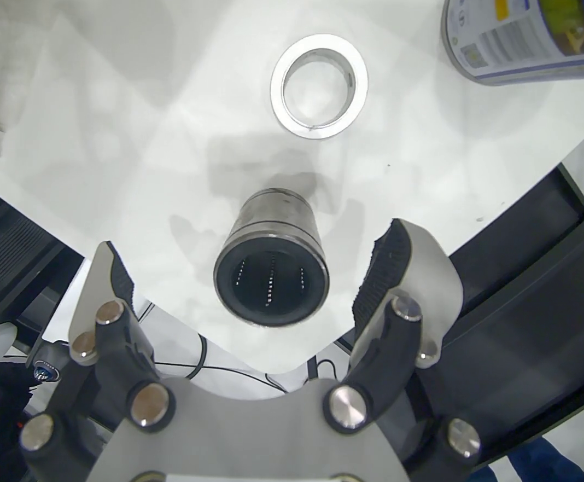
the spot at <327, 141> z distance from camera = 0.147 m.
camera depth of the spot at <3, 306> = 0.440 m.
camera depth of the spot at <91, 22> = 0.116 m.
closer one (the spot at <12, 327>, the spot at <72, 172>) = The spot at <72, 172>.
